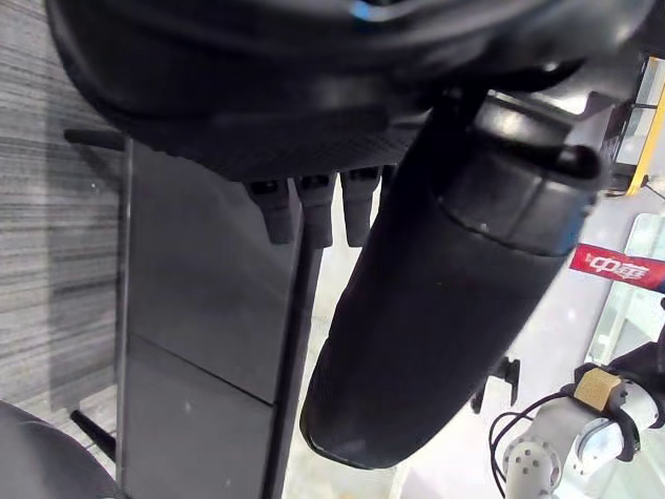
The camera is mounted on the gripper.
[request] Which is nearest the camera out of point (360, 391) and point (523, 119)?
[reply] point (523, 119)
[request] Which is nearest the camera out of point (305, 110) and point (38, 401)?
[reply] point (305, 110)
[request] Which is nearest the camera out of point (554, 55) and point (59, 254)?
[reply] point (554, 55)
